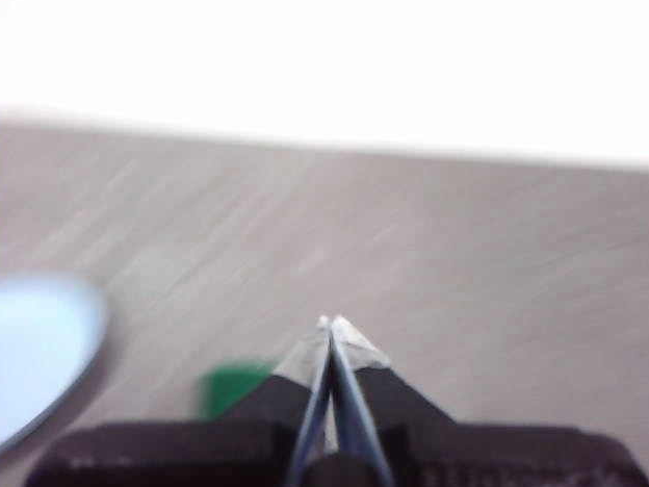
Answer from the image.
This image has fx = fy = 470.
Q: Depth order question: does the surface at (15, 244) come after the cloth near (232, 390) going away from the camera? Reply YES or NO.
A: YES
Q: Is the surface at (394, 453) less than 4 inches out from the lens? Reply YES or NO.
A: YES
Q: For this image, determine the depth of the surface at (624, 368). Report lengths in inches. Number only.
A: 14.8
Q: Tell me the distance from the viewpoint to the surface at (389, 129). Report lengths in inches. Number only.
A: 29.8
Q: What's the distance from my viewpoint to the surface at (104, 295) in inches? Number only.
A: 18.6
Q: What's the depth of the surface at (296, 225) in this frame in inches? Number only.
A: 22.7
Q: What's the camera depth reading for the surface at (527, 285) in inches? Number only.
A: 18.3
